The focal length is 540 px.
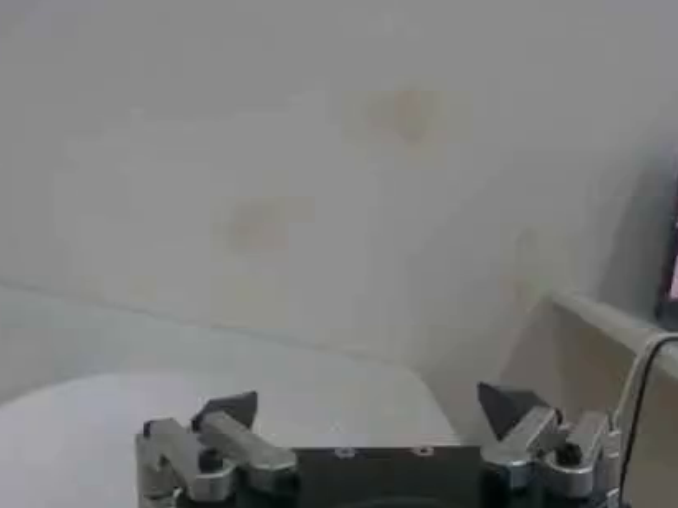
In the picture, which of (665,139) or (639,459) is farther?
(665,139)

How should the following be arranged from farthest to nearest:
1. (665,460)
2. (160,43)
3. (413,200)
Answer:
(413,200)
(160,43)
(665,460)

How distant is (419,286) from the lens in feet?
2.29

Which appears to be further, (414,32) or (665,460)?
(414,32)

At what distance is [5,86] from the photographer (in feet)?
1.96

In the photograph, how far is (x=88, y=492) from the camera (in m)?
0.34

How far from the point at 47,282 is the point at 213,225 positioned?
0.21m

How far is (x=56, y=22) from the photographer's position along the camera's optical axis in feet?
1.92

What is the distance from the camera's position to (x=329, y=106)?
2.074 feet

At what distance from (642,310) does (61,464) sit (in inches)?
28.39

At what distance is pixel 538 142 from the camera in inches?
26.49

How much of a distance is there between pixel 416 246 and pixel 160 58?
0.37m

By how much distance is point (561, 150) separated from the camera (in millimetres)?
679

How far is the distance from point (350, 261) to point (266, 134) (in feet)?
0.61

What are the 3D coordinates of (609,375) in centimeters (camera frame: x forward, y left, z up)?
(64.6, -33.1, -14.8)

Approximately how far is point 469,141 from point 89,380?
0.49 m

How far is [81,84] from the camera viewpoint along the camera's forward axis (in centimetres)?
60.0

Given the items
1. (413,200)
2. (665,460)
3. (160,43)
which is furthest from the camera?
(413,200)

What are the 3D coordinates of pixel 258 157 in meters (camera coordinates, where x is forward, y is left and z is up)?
(0.637, 0.095, 0.113)

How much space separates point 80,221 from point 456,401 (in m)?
0.54

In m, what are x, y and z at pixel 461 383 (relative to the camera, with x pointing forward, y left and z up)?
(0.740, -0.170, -0.180)

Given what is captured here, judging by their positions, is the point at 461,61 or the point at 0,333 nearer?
the point at 0,333

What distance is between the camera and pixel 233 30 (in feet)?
1.97
